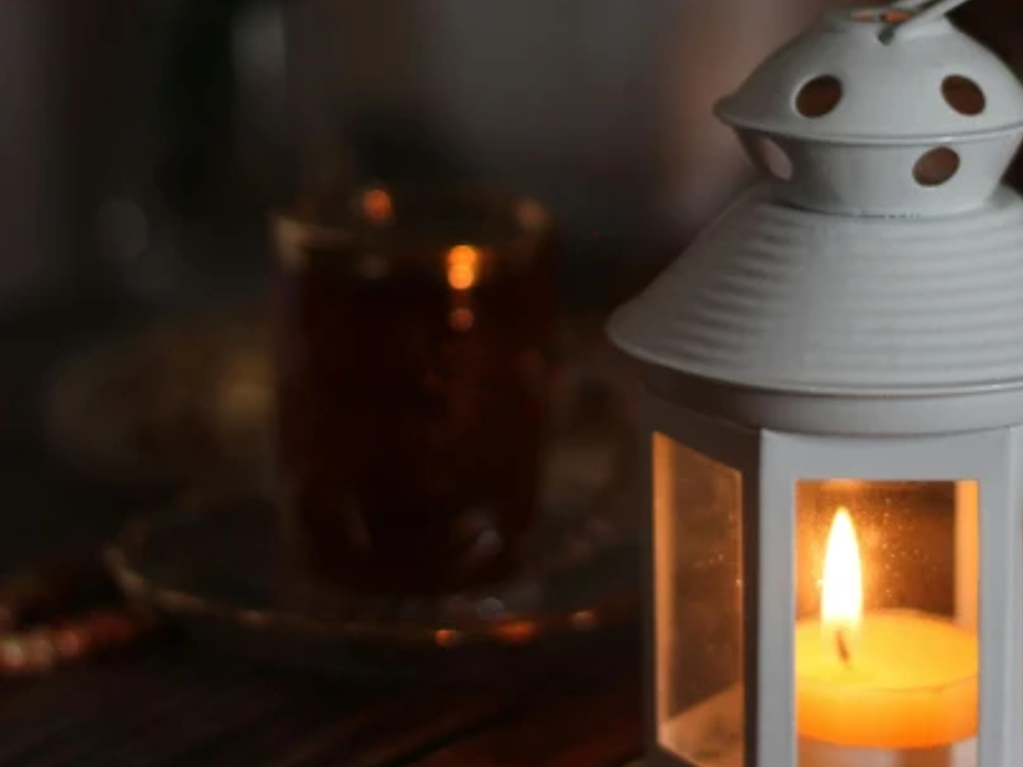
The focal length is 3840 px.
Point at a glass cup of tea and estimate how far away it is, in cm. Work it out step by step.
Position in the image: (411, 383)
Opposite edges: (401, 596), (421, 191)
Span in the image = sqrt((421 - 401)^2 + (596 - 191)^2) = 405 px
Actual span: about 7.5 cm
Depth = focal length * actual span / span in the image = 3840 * 7.5 / 405 = 71.1 cm
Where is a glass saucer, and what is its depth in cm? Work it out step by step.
Position in the image: (386, 636)
Opposite edges: (127, 596), (634, 565)
Span in the image = sqrt((634 - 127)^2 + (596 - 565)^2) = 508 px
Actual span: about 9.4 cm
Depth = focal length * actual span / span in the image = 3840 * 9.4 / 508 = 71.1 cm
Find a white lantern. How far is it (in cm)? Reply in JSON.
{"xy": [879, 499], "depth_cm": 60.1}
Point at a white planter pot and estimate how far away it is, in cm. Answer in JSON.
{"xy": [568, 3], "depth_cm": 96.9}
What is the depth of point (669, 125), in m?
0.983
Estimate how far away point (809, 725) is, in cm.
60.9
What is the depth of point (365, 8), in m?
0.974
